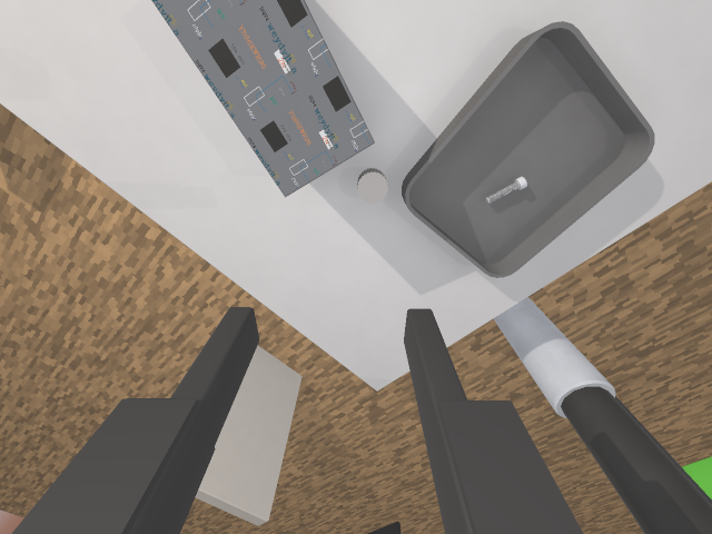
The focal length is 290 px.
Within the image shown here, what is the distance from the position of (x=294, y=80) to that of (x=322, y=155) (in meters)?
0.052

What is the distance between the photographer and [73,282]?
1.473 meters

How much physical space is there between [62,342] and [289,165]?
88.65 inches

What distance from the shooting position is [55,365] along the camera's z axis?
1749 millimetres

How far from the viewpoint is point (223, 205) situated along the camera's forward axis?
1.083 ft

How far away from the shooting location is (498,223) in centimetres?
33.1

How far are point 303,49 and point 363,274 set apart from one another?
0.240 m

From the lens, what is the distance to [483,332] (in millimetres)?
1576

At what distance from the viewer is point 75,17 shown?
0.255 meters

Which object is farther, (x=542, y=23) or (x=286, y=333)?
(x=286, y=333)

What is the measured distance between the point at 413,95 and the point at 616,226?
28.2cm

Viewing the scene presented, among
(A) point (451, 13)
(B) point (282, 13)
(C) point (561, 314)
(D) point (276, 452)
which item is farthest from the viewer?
(C) point (561, 314)

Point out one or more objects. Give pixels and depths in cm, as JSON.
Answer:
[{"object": "tray", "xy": [534, 139], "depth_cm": 29.1}, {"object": "bolt", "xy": [516, 185], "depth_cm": 30.2}, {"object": "cap", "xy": [372, 186], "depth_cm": 29.1}, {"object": "box", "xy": [273, 82], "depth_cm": 20.0}]

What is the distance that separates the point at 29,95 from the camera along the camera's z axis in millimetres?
283

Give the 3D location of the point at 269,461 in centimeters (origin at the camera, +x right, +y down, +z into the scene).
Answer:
(-38.3, 86.3, 126.9)

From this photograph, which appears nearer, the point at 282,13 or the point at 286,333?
the point at 282,13

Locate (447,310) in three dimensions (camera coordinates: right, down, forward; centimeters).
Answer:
(12.6, 6.0, 39.2)

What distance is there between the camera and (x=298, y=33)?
0.187 m
